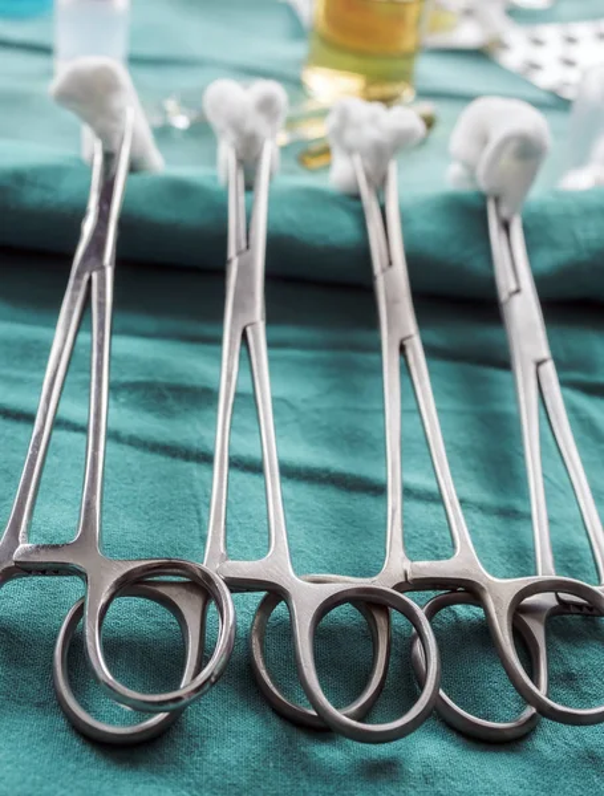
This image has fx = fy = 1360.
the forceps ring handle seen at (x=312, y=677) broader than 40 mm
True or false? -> false
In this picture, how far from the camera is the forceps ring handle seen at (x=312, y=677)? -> Its depth is about 27.8 cm.
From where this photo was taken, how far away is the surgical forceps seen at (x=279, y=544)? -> The depth is 30.3 cm.
